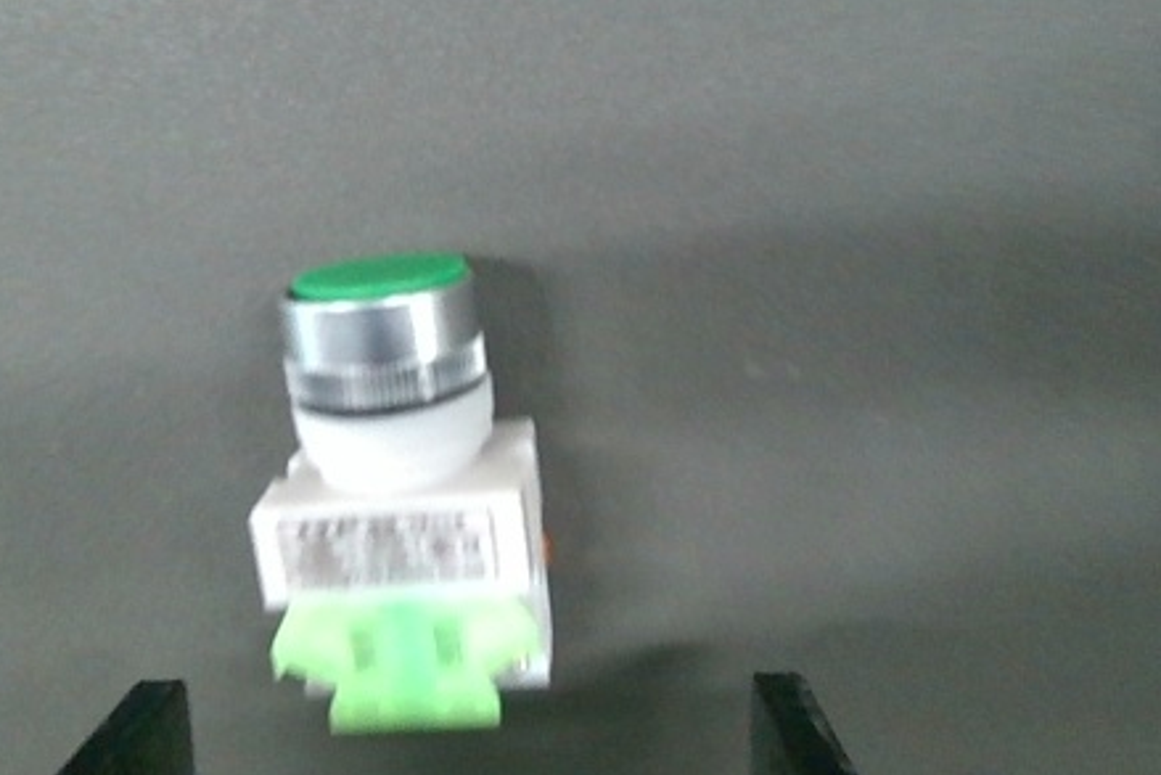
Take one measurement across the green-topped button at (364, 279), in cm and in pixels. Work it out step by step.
True size ≈ 2.4 cm
Edges: (291, 290), (467, 265)
Size in pixels = √((467 − 291)² + (290 − 265)²) = 178 px
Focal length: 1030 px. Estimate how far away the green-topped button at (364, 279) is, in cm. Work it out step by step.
Depth = focal length × true size / size in pixels = 1030 × 2.4 / 178 = 13.9 cm
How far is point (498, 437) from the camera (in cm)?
15.2
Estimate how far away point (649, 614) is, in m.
0.167
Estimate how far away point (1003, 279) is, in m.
0.149
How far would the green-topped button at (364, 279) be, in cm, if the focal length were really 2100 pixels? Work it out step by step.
Depth = focal length × true size / size in pixels = 2100 × 2.4 / 178 = 28.3 cm
